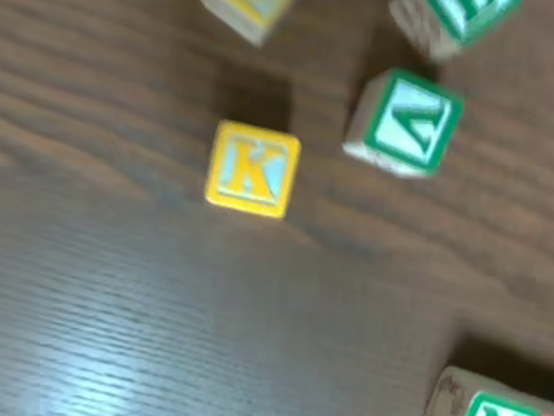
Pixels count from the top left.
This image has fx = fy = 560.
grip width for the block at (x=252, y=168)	31mm
